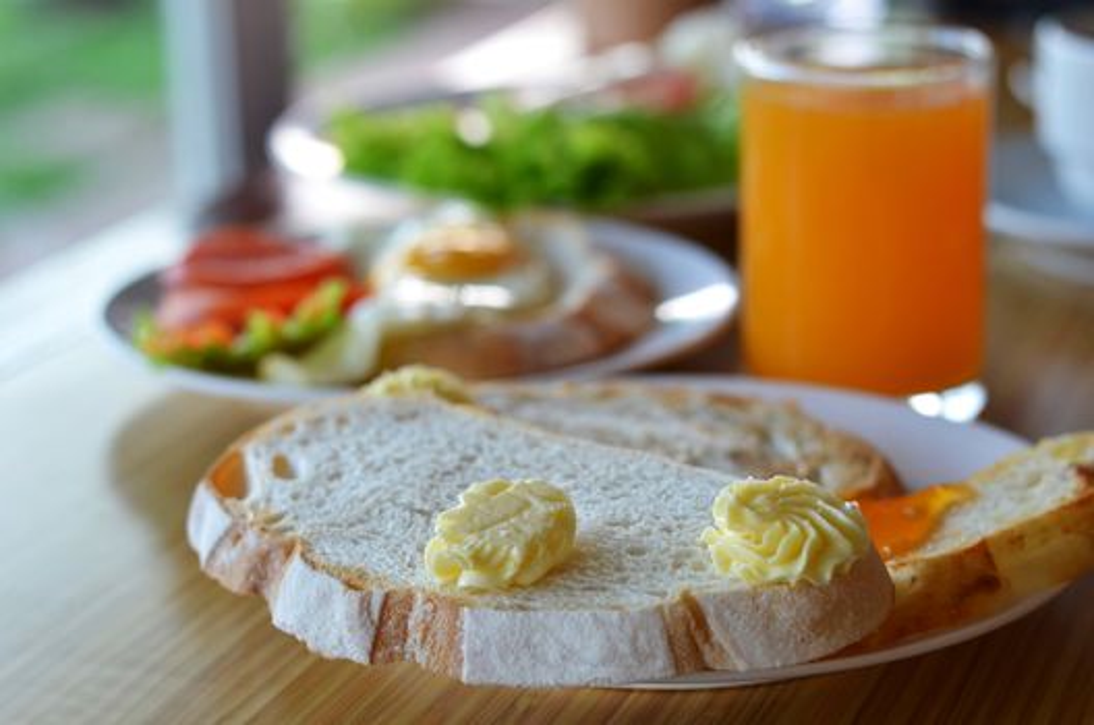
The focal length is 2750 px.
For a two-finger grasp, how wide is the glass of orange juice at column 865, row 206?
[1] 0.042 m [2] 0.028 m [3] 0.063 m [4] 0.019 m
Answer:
3
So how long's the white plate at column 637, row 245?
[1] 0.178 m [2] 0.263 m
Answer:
1
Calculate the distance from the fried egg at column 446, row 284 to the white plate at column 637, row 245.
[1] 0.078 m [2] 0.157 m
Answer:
1
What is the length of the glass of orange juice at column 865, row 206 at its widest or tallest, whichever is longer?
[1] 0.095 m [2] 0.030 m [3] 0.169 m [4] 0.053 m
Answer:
1
